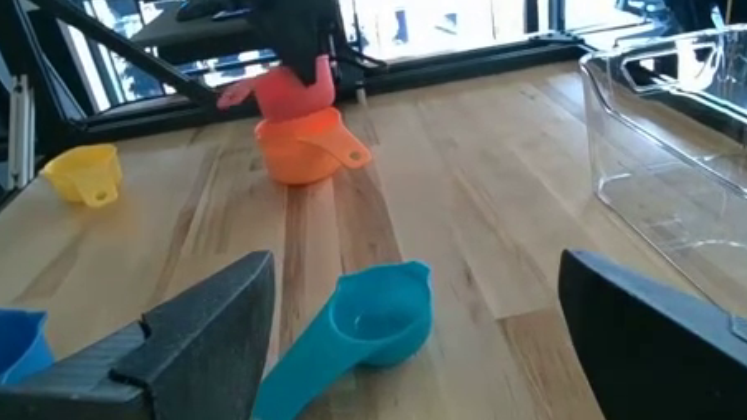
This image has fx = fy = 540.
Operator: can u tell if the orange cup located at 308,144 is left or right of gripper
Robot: left
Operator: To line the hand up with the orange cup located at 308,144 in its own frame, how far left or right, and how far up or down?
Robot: 0.070 meters left, 0.087 meters down
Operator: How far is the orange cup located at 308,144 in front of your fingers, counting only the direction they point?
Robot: 0.377 meters
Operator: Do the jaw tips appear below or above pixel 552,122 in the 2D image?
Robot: below
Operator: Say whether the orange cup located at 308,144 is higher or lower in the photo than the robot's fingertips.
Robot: higher
